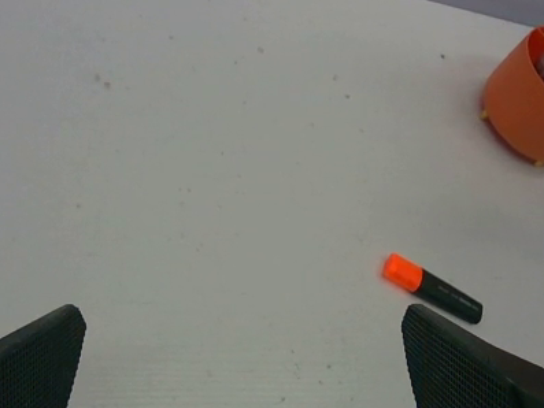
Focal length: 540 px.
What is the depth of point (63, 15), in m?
0.508
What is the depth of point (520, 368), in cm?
9.7
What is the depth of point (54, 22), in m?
0.501
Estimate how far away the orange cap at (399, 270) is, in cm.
52.6
